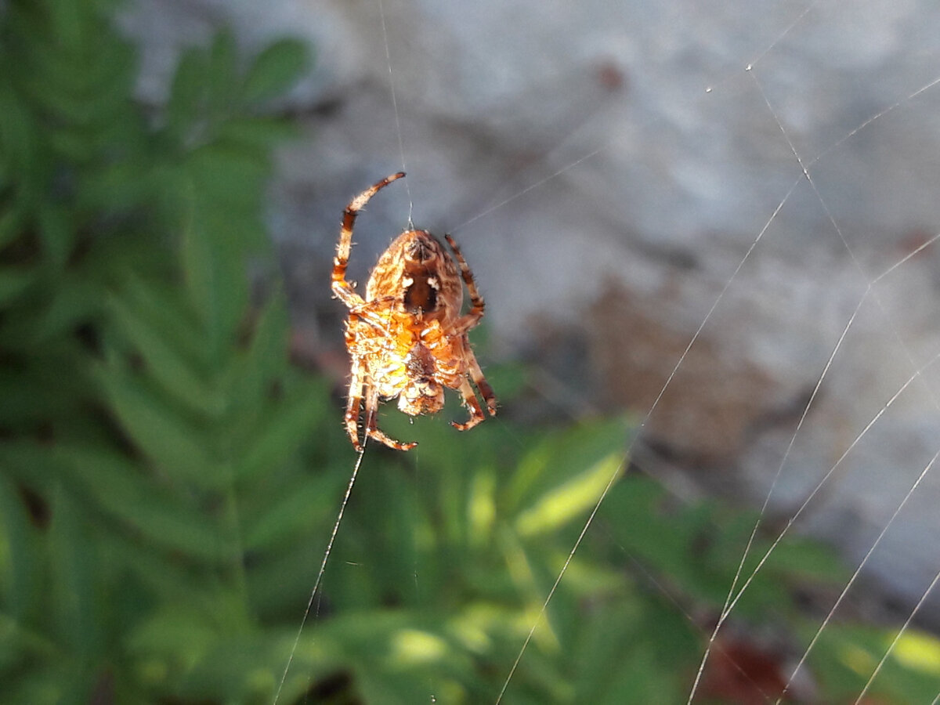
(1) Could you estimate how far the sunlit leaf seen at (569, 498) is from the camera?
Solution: About 0.152 m
